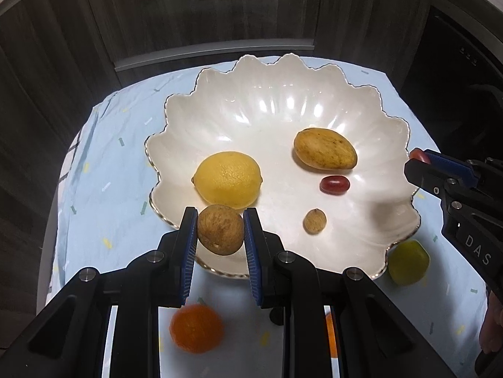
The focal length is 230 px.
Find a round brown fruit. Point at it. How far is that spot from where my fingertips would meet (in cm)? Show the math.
Where the fingertips would meet: at (219, 216), depth ≈ 13.1 cm
Round brown fruit: at (220, 230), depth ≈ 11.0 cm
Ahead = object depth - fingertip depth = 11.0 - 13.1 = -2.1 cm
Right of the fingertips ≈ 0.0 cm
Down from the fingertips ≈ 0.1 cm
Distance = √(ahead² + right² + down²) = √((-2.1)² + 0.0² + 0.1²) = 2.1 cm
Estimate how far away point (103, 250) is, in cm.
20.7
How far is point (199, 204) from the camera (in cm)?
21.9
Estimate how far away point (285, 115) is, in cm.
29.1
